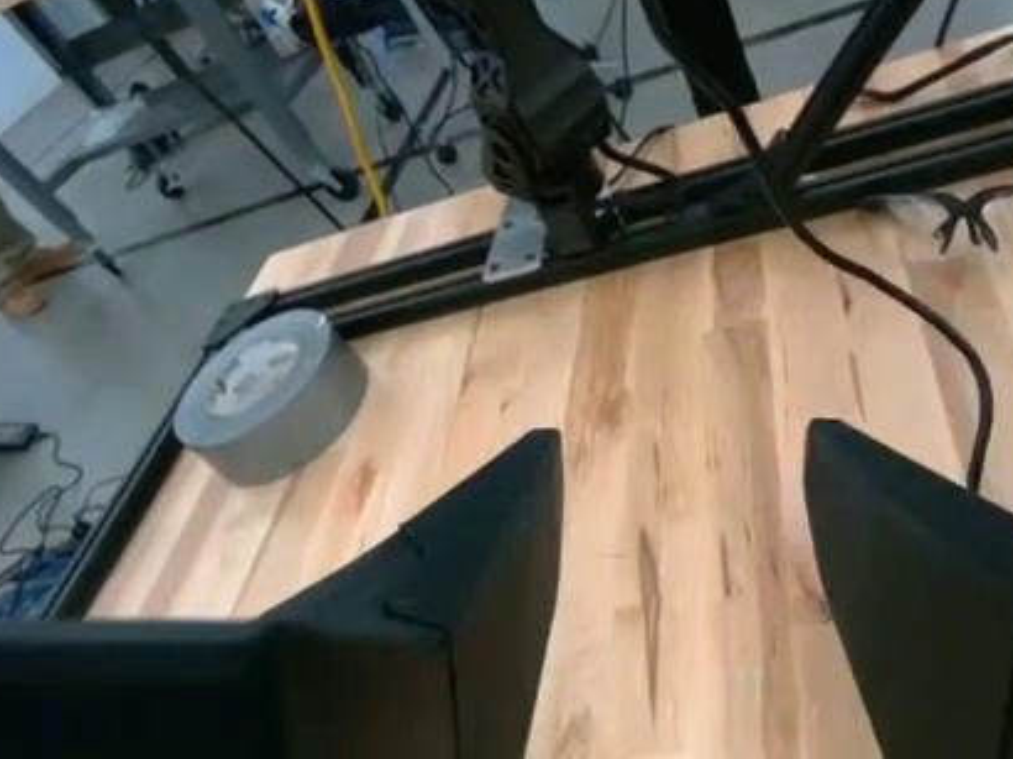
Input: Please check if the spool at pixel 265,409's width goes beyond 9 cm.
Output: yes
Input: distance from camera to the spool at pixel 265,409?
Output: about 56.8 cm
